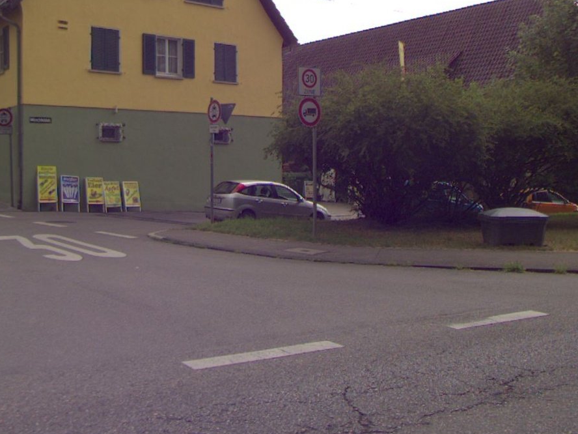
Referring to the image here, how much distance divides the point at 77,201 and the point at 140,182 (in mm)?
2518

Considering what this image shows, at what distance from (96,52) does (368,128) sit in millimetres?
11903

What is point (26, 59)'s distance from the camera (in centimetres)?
1971

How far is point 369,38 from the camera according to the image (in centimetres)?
4396

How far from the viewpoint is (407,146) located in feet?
45.7

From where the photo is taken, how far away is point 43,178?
20.2 meters

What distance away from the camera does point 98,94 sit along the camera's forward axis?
21.5 m

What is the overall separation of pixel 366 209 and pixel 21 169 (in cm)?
1125

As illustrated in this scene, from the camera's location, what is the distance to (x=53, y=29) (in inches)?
797

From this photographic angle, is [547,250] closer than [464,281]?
No

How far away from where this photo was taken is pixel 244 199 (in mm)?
18781

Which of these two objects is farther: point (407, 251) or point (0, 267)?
point (407, 251)

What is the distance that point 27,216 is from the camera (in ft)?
57.0

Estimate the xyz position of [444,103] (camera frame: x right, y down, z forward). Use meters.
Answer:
(3.24, -2.31, 13.77)

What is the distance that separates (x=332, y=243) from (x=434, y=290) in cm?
416

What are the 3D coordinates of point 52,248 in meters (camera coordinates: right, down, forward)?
(-4.33, 0.56, 11.40)

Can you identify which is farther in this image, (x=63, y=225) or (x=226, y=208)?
(x=226, y=208)

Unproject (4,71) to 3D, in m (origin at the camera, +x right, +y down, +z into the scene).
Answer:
(-9.67, -4.73, 20.65)

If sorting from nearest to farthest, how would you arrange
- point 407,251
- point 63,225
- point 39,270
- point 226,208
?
point 39,270, point 407,251, point 63,225, point 226,208

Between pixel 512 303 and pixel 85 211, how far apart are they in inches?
604

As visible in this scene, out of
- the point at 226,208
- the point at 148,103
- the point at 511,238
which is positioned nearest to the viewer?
the point at 511,238

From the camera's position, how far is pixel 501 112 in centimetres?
1560

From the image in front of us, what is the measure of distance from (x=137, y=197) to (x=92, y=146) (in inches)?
96.0
